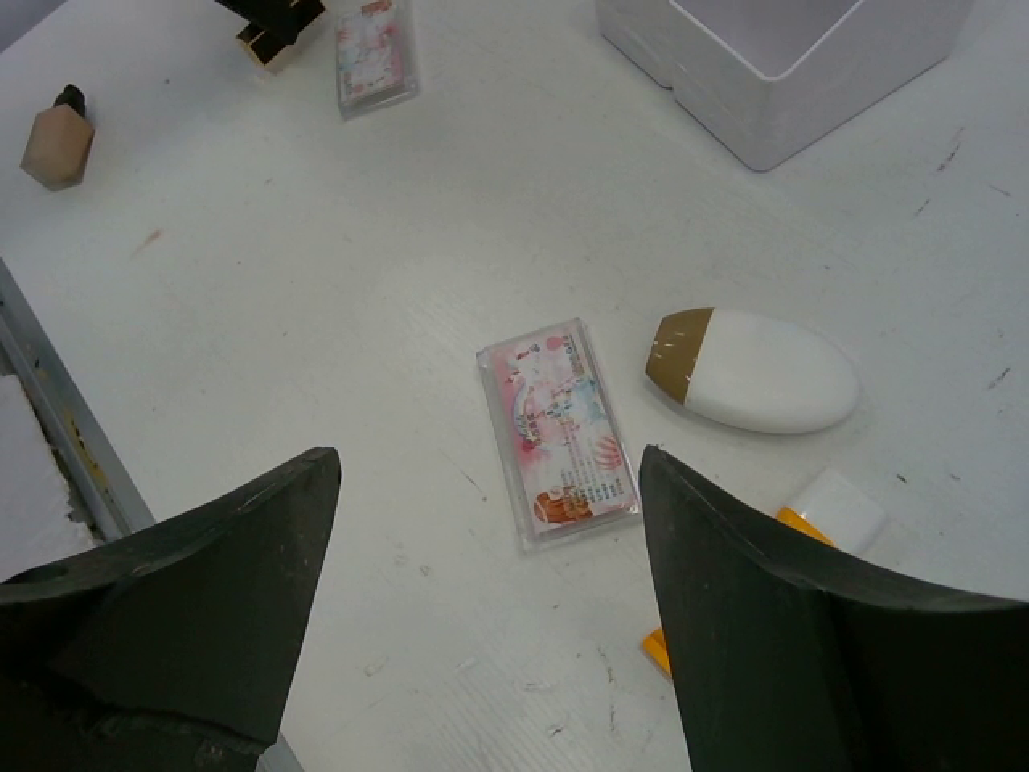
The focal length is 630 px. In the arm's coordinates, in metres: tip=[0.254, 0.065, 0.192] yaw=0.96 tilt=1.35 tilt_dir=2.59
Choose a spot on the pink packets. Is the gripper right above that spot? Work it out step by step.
Pink packets: pixel (558, 422)
Where the gripper would land: (585, 587)
Error right in the picture ≈ -0.008 m
Error up in the picture ≈ 0.081 m
Picture right, in the arm's axes = (cos(yaw), sin(yaw)) = (cos(0.96), sin(0.96)) = (0.574, 0.819)
Picture up, in the arm's axes = (-sin(yaw), cos(yaw)) = (-0.819, 0.574)
Move = error right × picture right + error up × picture up = -0.008 × (0.574, 0.819) + 0.081 × (-0.819, 0.574) = (-0.071, 0.040) m
New position = tip + move = (0.254, 0.065) + (-0.071, 0.040) = (0.183, 0.105) m
Distance to move = √((-0.071)² + 0.040²) = 0.081 m
Lined up (within 0.02 m)? 0.081 ≥ 0.02, so no
